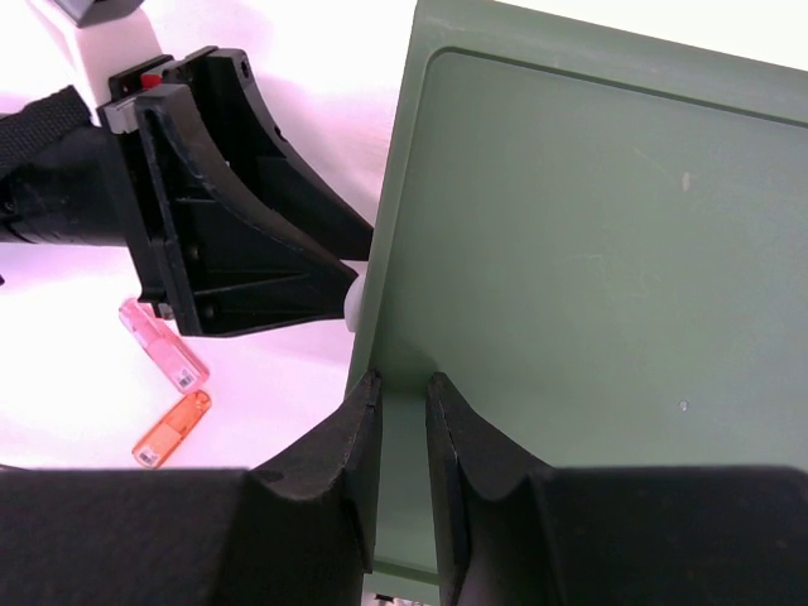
State the lateral offset of the green tray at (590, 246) with respect to the gripper tips. In m, please. Roughly is fine. Use signs: + is left. Answer: -0.05
Along the line the hand is pointing, how far ahead of the fingertips does the green tray lie (m)? Roughly is fine. Answer: 0.02
